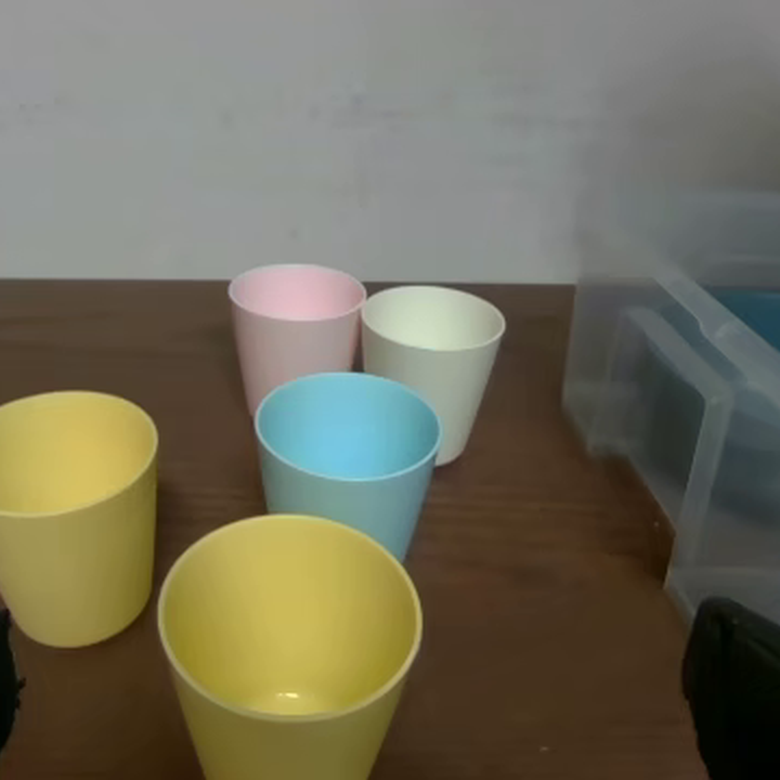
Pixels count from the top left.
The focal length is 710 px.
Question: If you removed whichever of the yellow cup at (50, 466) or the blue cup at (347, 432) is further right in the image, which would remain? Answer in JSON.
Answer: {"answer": "the yellow cup"}

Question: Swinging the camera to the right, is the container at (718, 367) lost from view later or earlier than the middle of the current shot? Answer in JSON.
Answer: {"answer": "later"}

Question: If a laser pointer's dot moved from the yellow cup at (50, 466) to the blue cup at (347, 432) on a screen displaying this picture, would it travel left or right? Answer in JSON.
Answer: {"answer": "right"}

